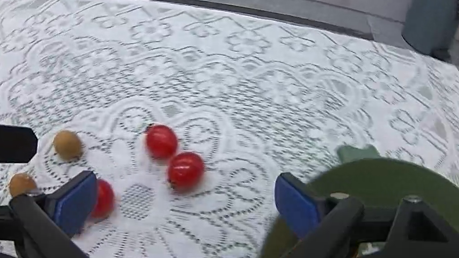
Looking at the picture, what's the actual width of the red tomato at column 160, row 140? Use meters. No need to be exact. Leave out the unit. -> 0.03
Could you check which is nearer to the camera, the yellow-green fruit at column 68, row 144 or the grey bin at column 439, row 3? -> yellow-green fruit
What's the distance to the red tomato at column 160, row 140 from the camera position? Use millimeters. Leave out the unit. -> 303
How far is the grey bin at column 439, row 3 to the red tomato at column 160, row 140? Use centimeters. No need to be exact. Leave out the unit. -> 136
